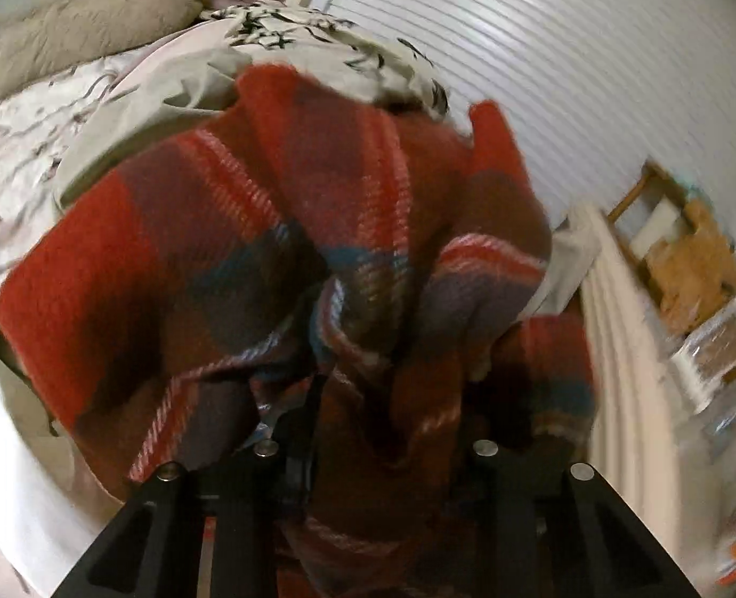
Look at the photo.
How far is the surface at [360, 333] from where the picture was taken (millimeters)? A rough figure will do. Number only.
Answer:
85
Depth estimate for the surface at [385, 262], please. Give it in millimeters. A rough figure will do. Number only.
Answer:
80
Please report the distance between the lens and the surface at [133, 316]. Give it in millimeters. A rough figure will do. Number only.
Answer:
75
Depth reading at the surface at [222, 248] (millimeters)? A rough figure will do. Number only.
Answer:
82
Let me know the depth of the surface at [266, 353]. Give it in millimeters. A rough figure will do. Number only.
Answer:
95
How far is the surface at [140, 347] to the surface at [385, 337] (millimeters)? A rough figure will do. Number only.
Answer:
72
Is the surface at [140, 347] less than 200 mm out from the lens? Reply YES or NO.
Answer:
YES
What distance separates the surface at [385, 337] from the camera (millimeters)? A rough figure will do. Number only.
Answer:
87
